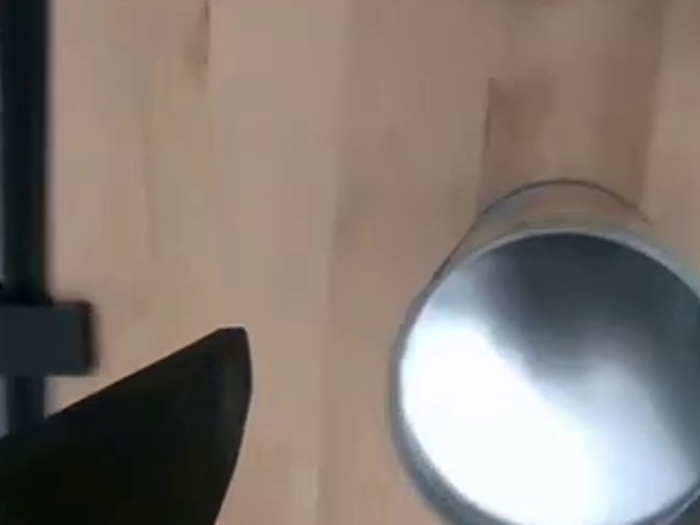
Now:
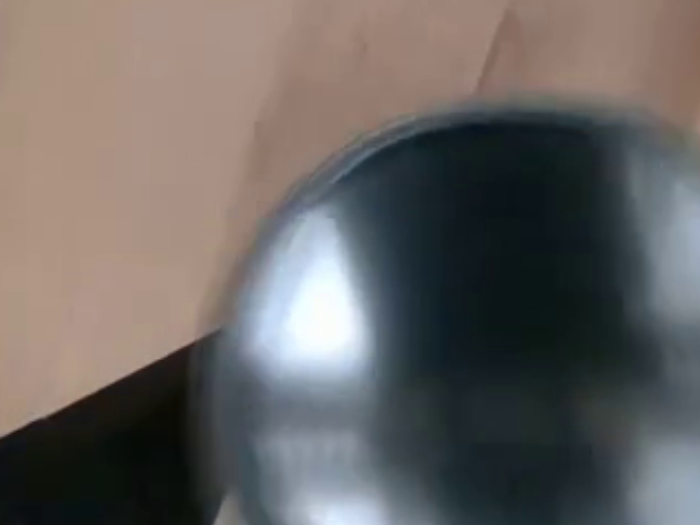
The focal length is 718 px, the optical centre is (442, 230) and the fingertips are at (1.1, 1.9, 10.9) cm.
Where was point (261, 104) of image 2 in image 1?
[335, 204]
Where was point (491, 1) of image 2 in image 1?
[476, 78]
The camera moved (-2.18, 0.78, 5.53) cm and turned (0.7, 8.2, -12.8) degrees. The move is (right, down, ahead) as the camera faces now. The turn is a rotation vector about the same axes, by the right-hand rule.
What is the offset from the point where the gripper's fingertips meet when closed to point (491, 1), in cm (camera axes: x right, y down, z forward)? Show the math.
In image 1: (476, 78)
Lens distortion: small
Without the rotation = (476, 78) rotated by (-0.7, -8.2, 12.8) degrees = (406, 87)
Parallax in y = 87 - 1 = 86 px
Pixels from centre = 87 - 230 = -143 px
Depth = (focal length * move down - pixels from centre * move ahead) / parallax = (718 * 0.78 - (-143) * 5.53) / 86 = (560.04 - (-790.79)) / 86 = 1350.83 / 86 = 15.7 cm
Right of the camera = (x - centre x) * depth / focal length = (491 - 442) * 15.7 / 718 = 1.1 cm
Down from the camera = (y - centre y) * depth / focal length = (1 - 230) * 15.7 / 718 = -5.0 cm
From the fingertips = (right, down, depth) - fingertips = (1.1, -5.0, 15.7) - (1.1, 1.9, 10.9) = (0.0, -6.9, 4.8) cm
Between the fingers? no
